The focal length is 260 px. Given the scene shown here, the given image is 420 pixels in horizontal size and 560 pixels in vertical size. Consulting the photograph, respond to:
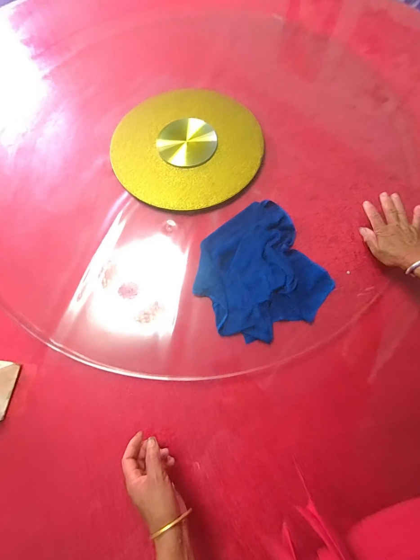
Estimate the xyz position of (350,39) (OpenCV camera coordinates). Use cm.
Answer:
(42.6, -72.7, 78.5)

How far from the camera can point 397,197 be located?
52.4cm

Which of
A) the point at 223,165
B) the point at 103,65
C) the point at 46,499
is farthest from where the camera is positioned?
the point at 103,65

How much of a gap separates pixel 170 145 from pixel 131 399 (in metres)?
0.577

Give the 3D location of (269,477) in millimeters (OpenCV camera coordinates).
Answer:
(100, 334, 438)

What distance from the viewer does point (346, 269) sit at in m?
0.544

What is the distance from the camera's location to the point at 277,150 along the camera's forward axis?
634mm

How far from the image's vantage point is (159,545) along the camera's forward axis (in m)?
0.324

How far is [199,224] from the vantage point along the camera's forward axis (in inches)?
23.26

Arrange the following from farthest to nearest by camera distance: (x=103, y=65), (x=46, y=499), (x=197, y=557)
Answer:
1. (x=103, y=65)
2. (x=46, y=499)
3. (x=197, y=557)

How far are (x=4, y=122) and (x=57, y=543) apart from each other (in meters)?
0.967

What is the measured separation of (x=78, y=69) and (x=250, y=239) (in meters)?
0.707

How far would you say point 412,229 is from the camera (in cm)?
48.4

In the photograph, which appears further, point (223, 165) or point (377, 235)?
point (223, 165)

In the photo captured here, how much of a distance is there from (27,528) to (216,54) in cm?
118.4

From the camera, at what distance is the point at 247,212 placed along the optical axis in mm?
572

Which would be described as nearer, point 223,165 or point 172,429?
point 172,429

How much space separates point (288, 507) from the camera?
1.375 feet

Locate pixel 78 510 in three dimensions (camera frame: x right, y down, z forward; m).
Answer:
(-0.225, 0.396, 0.446)

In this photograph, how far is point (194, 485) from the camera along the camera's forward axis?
43.8 cm

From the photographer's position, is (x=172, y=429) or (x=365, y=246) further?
(x=365, y=246)

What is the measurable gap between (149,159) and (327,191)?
1.409 feet

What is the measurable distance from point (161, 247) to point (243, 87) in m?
0.526
